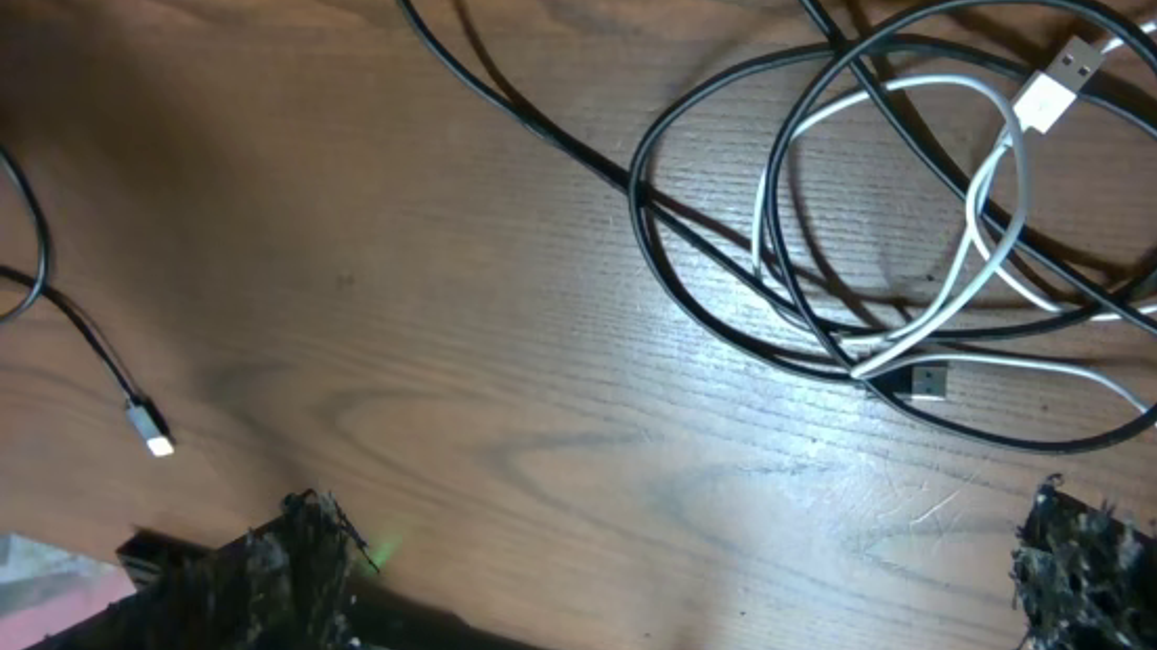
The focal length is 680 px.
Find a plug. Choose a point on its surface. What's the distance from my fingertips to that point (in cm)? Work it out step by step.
Where the fingertips would meet: pixel (663, 563), depth ≈ 9.5 cm
Plug: pixel (141, 414), depth ≈ 44.8 cm
Forward = object depth - fingertip depth = 44.8 - 9.5 = 35.3 cm
Right of the fingertips ≈ -34.8 cm
Down from the fingertips ≈ 3.2 cm
Distance = sqrt(forward^2 + right^2 + down^2) = sqrt(35.3^2 + (-34.8)^2 + 3.2^2) = 49.7 cm
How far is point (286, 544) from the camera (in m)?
0.08
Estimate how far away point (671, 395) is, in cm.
31.4
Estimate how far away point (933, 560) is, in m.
0.32
